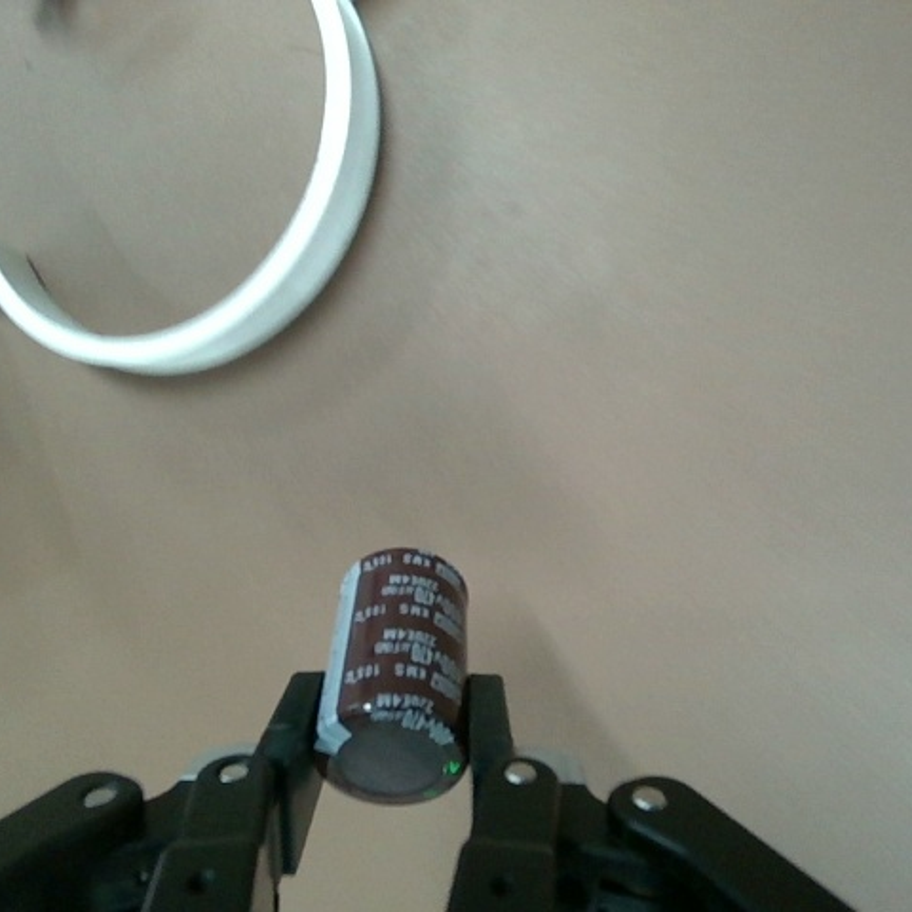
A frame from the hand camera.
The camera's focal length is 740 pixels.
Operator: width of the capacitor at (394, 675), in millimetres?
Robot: 28 millimetres
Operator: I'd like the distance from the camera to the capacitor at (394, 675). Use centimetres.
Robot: 13.6 centimetres
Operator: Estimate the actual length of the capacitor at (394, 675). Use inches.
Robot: 2.0 inches
